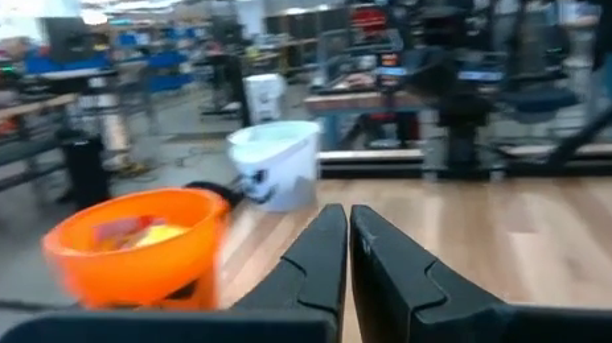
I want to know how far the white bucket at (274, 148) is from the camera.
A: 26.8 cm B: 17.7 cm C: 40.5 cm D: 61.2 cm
D
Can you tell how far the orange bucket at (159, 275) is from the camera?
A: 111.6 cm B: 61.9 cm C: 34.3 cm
C
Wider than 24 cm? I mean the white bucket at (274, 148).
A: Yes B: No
B
